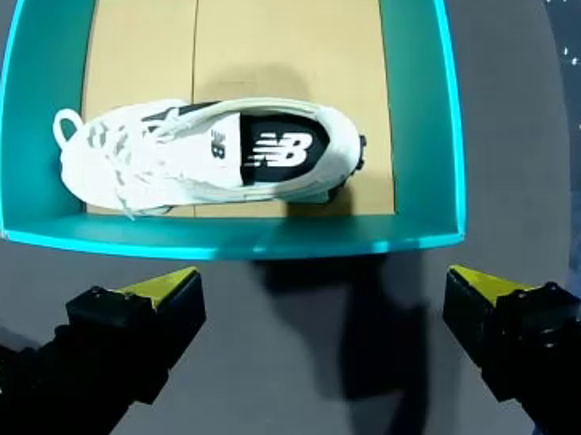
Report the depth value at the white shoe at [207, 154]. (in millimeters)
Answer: about 242mm
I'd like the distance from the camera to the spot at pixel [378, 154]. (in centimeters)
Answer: about 34cm
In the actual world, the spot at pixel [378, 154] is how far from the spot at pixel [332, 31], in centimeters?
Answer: about 14cm
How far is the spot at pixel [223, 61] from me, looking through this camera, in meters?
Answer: about 0.33m
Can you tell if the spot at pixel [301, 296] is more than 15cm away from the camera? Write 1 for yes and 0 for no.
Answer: 1
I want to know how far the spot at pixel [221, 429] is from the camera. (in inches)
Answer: about 15in
